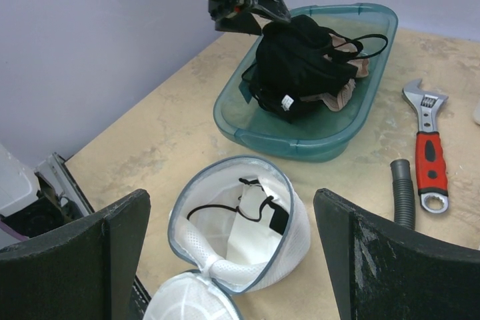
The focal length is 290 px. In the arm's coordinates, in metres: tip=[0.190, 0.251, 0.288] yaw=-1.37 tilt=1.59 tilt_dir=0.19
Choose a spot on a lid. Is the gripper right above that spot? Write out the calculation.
Lid: pixel (189, 298)
Spot straight below the gripper: (304, 314)
Offset right in the picture ≈ -0.137 m
Offset up in the picture ≈ 0.020 m
Picture right, in the arm's axes = (cos(yaw), sin(yaw)) = (cos(-1.37), sin(-1.37)) = (0.199, -0.980)
Picture up, in the arm's axes = (-sin(yaw), cos(yaw)) = (0.980, 0.199)
Move = offset right × picture right + offset up × picture up = -0.137 × (0.199, -0.980) + 0.020 × (0.980, 0.199) = (-0.008, 0.138) m
New position = tip + move = (0.190, 0.251) + (-0.008, 0.138) = (0.182, 0.389) m
Distance to move = √((-0.008)² + 0.138²) = 0.138 m
Lined up (within 0.02 m)? 0.138 ≥ 0.02, so no
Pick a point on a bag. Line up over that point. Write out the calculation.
Bag: pixel (303, 68)
Spot straight below the gripper: (304, 314)
Offset right in the picture ≈ 0.063 m
Offset up in the picture ≈ 0.317 m
Picture right, in the arm's axes = (cos(yaw), sin(yaw)) = (cos(-1.37), sin(-1.37)) = (0.199, -0.980)
Picture up, in the arm's axes = (-sin(yaw), cos(yaw)) = (0.980, 0.199)
Move = offset right × picture right + offset up × picture up = 0.063 × (0.199, -0.980) + 0.317 × (0.980, 0.199) = (0.323, 0.001) m
New position = tip + move = (0.190, 0.251) + (0.323, 0.001) = (0.513, 0.252) m
Distance to move = √(0.323² + 0.001²) = 0.323 m
Lined up already (within 0.02 m)? 0.323 ≥ 0.02, so no
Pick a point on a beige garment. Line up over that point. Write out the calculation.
Beige garment: pixel (336, 103)
Spot straight below the gripper: (304, 314)
Offset right in the picture ≈ 0.112 m
Offset up in the picture ≈ 0.327 m
Picture right, in the arm's axes = (cos(yaw), sin(yaw)) = (cos(-1.37), sin(-1.37)) = (0.199, -0.980)
Picture up, in the arm's axes = (-sin(yaw), cos(yaw)) = (0.980, 0.199)
Move = offset right × picture right + offset up × picture up = 0.112 × (0.199, -0.980) + 0.327 × (0.980, 0.199) = (0.343, -0.045) m
New position = tip + move = (0.190, 0.251) + (0.343, -0.045) = (0.533, 0.206) m
Distance to move = √(0.343² + (-0.045)²) = 0.346 m
Lined up already (within 0.02 m)? 0.346 ≥ 0.02, so no
